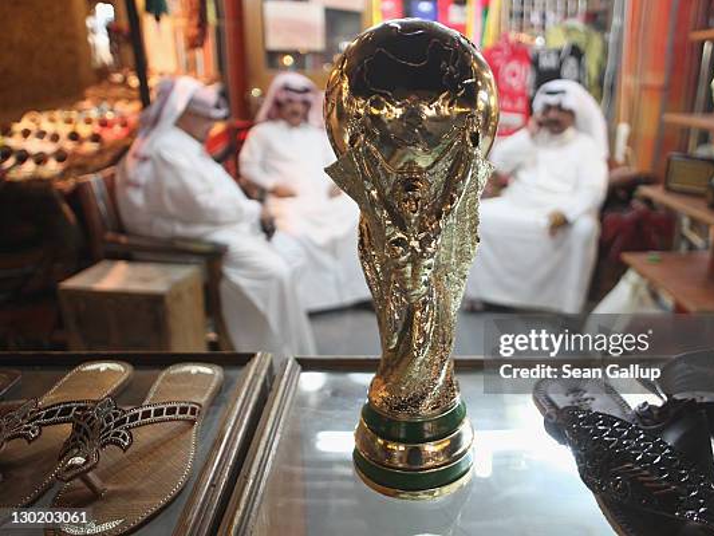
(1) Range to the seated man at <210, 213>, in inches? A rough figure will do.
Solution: The seated man at <210, 213> sits about 125in away.
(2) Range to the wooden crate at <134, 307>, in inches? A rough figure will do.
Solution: The wooden crate at <134, 307> sits about 103in away.
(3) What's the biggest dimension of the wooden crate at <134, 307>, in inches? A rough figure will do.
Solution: Around 18in long.
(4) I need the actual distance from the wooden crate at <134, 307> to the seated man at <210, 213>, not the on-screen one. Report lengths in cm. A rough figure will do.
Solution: About 67cm, straight-line.
